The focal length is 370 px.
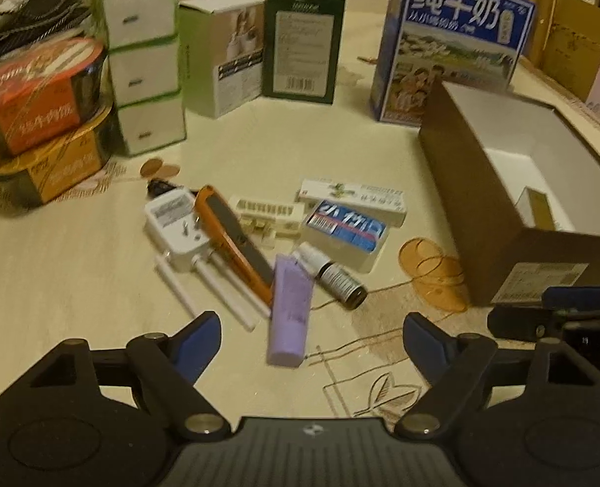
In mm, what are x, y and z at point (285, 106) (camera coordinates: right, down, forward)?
(-27, -239, 613)

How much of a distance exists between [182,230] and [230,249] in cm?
5.9

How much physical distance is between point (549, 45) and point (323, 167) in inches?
46.00

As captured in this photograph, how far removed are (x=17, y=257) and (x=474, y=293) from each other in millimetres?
526

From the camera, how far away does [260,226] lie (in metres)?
0.386

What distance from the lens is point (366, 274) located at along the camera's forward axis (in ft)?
1.248

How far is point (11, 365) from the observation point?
10.46 inches

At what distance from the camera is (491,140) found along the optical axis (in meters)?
0.571

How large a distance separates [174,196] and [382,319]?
0.831 ft

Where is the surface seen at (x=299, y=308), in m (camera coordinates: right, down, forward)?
(0.000, 0.057, 0.322)

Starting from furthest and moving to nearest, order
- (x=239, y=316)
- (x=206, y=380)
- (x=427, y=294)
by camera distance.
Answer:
(x=427, y=294), (x=239, y=316), (x=206, y=380)

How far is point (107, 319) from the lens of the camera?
31.8 centimetres

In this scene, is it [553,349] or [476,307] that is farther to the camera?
[476,307]

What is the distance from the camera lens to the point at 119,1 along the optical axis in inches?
12.76

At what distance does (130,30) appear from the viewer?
0.360m

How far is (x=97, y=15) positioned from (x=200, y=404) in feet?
1.674

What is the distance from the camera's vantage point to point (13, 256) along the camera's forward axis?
1.156 feet

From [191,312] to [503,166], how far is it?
0.536m

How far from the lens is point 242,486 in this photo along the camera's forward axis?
0.047 metres

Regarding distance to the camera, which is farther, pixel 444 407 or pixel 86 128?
pixel 86 128

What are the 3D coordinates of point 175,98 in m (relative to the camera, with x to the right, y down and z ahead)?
(-0.175, -0.201, 0.467)

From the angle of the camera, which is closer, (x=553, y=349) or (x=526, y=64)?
(x=553, y=349)

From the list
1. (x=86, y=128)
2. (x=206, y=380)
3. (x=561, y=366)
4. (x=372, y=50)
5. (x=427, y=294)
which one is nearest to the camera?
(x=561, y=366)
